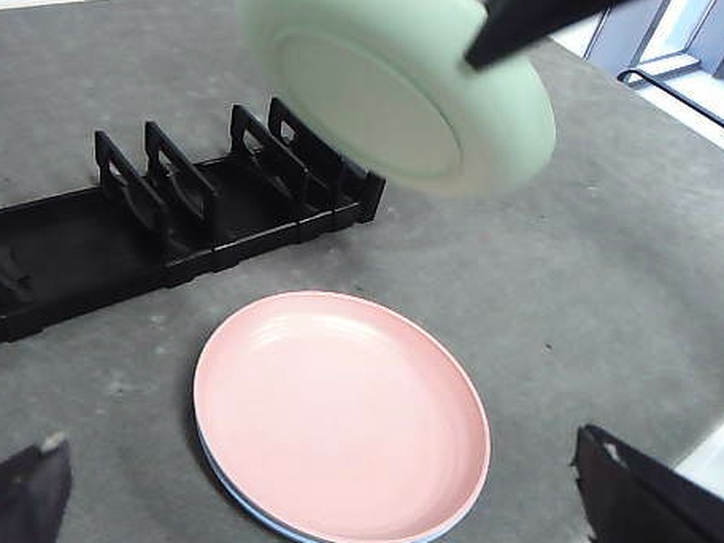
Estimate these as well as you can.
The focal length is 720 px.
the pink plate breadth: 20 centimetres.
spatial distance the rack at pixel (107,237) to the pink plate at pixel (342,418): 24 centimetres.
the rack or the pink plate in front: The pink plate.
